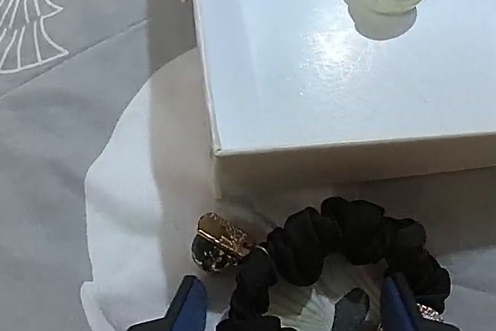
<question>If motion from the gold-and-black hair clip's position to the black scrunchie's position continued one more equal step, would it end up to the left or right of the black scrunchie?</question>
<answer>Right</answer>
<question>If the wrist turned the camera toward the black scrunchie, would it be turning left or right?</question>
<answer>Right</answer>
